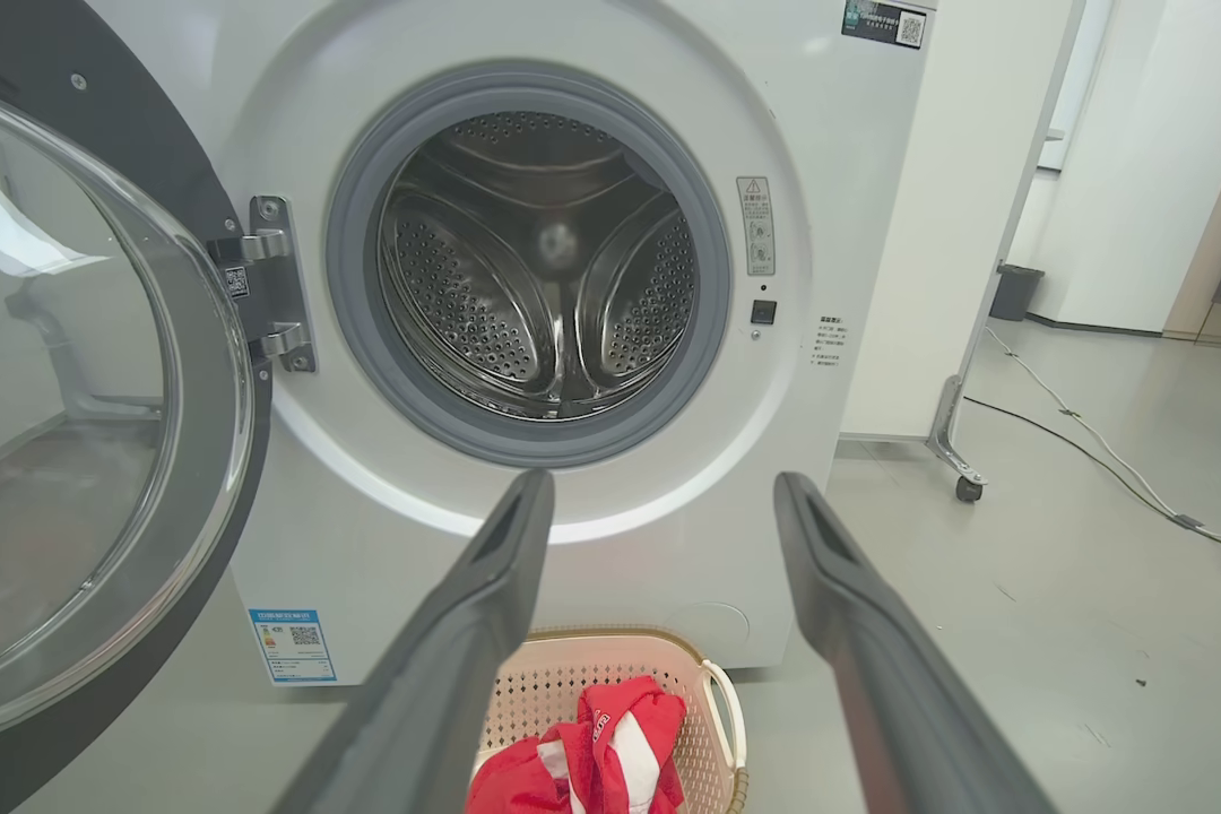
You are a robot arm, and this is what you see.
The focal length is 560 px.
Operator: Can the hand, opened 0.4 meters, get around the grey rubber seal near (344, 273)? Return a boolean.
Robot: true
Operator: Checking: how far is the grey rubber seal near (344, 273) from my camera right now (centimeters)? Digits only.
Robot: 45.0
